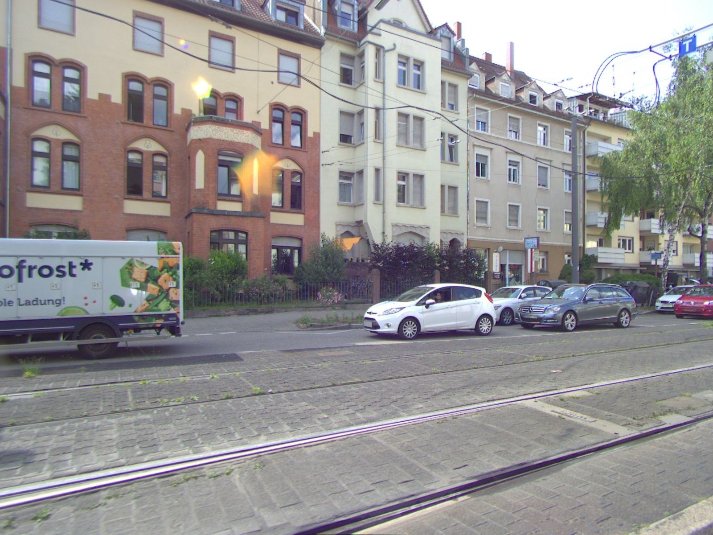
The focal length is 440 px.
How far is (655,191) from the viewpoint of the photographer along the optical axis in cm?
2920

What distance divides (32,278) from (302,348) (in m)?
5.16

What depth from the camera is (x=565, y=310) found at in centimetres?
1368

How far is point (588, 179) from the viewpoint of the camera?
3692 cm

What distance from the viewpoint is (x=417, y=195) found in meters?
27.1

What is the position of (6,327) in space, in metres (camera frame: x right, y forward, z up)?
(-6.32, 7.87, -1.04)

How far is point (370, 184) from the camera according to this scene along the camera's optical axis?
25160 millimetres

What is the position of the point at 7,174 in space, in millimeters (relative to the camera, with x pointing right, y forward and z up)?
(-14693, 18394, 3769)

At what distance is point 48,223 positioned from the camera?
1923 cm

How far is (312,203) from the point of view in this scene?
992 inches

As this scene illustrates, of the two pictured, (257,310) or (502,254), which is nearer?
(257,310)

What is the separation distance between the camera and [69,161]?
19895mm

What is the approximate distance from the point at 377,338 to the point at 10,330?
7540mm

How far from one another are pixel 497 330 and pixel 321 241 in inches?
443

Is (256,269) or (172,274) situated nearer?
(172,274)

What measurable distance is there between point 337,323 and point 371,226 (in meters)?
11.3

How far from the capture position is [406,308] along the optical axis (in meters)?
11.4

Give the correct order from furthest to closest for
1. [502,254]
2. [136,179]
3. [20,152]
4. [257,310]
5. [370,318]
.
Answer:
[502,254] → [136,179] → [20,152] → [257,310] → [370,318]

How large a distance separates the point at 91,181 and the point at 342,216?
12.8 meters

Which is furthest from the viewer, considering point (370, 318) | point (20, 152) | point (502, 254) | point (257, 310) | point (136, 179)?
point (502, 254)

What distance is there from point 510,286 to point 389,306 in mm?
8410

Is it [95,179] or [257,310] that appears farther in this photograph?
[95,179]

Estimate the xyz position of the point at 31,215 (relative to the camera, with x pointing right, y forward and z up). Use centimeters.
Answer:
(-1396, 1879, 215)
